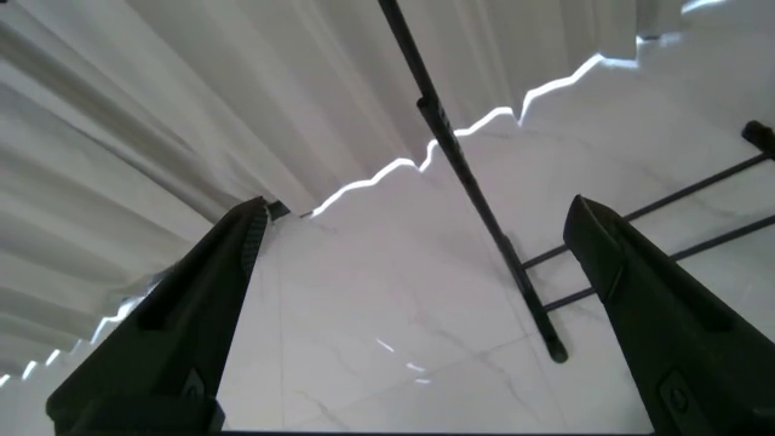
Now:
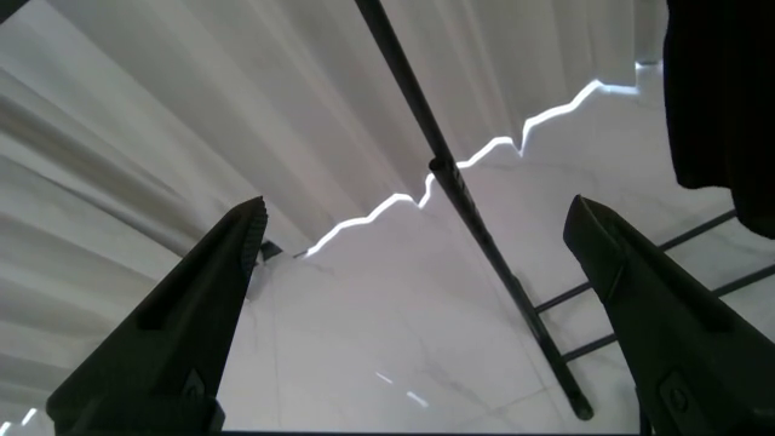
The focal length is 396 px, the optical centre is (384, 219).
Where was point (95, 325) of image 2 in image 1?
[112, 273]
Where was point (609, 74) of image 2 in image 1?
[610, 48]
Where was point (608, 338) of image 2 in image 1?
[587, 291]
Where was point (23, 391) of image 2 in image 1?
[44, 331]
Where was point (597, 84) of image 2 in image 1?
[599, 58]
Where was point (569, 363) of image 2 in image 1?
[549, 313]
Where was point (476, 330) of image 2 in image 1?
[467, 284]
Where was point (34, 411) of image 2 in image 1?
[57, 352]
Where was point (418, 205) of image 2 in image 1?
[419, 169]
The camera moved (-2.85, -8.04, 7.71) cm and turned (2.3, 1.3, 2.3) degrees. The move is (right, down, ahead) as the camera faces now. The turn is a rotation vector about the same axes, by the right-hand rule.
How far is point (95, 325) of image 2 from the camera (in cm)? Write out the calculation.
Same point in image 1: (112, 273)
Lens distortion: small
Corrected for the turn = (112, 273) rotated by (-2.3, -1.3, -2.3) degrees = (99, 302)
Disparity in y = 302 - 325 = -23 px
Pixels from centre = 302 - 219 = 83 px
Depth = (focal length * move down - pixels from centre * move ahead) / disparity = (396 * (-8.04) - 83 * 7.71) / (-23) = (-3183.84 - 639.93) / (-23) = -3823.77 / (-23) = 166.3 cm
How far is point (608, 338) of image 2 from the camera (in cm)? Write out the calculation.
Same point in image 1: (587, 291)
Lens distortion: small
Corrected for the turn = (587, 291) rotated by (-2.3, -1.3, -2.3) degrees = (580, 299)
Disparity in y = 299 - 338 = -39 px
Pixels from centre = 299 - 219 = 80 px
Depth = (focal length * move down - pixels from centre * move ahead) / disparity = (396 * (-8.04) - 80 * 7.71) / (-39) = (-3183.84 - 616.8) / (-39) = -3800.64 / (-39) = 97.5 cm
